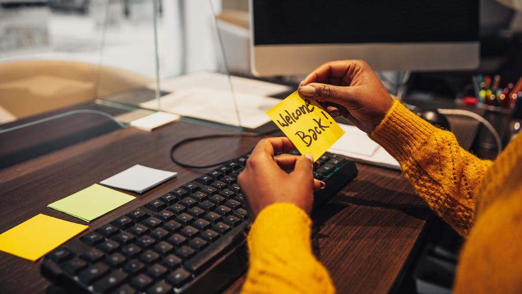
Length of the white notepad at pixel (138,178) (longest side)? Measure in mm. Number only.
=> 100
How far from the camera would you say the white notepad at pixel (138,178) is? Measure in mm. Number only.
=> 811
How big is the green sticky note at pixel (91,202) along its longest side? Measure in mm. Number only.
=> 104
